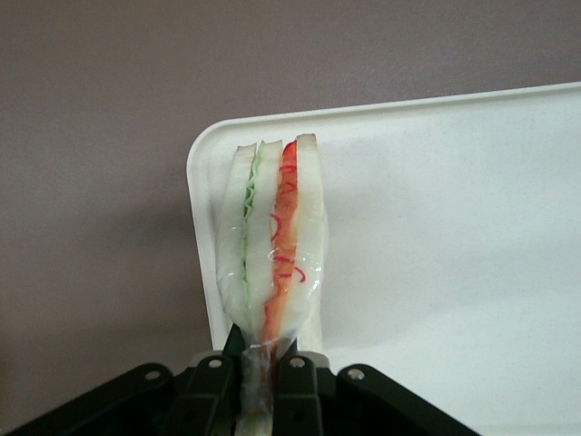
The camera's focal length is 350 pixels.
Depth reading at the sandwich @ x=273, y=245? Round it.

6 inches.

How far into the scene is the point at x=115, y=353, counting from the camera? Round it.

11 inches.

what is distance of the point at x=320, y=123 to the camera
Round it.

9 inches.

